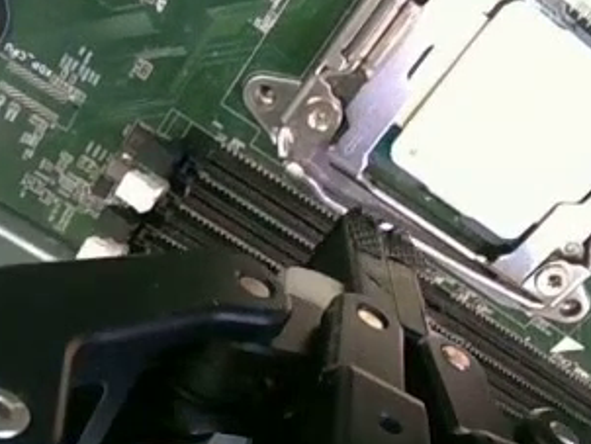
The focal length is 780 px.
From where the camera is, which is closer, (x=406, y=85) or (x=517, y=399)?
(x=406, y=85)

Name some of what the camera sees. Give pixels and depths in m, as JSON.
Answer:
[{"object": "green board", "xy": [79, 73], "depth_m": 0.181}]

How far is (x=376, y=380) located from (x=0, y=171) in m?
0.130

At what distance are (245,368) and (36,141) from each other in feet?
0.350

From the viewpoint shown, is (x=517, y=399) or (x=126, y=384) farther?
(x=517, y=399)

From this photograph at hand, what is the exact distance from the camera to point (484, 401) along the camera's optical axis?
113 mm

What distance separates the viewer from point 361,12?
16.4 cm

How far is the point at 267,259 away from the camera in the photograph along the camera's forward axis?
195mm

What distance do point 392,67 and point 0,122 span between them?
0.093m

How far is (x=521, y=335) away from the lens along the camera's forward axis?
20.2cm

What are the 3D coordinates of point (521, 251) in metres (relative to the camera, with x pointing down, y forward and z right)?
(0.007, 0.183, 0.053)

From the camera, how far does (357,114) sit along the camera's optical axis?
17.1 cm

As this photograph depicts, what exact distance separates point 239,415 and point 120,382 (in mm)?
22

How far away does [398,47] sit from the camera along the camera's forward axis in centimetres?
16.4

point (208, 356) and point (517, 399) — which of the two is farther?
point (517, 399)

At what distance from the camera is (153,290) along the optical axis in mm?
99

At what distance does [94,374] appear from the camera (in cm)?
8.8

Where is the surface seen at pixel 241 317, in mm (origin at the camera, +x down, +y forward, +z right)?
(13, 105, -7)
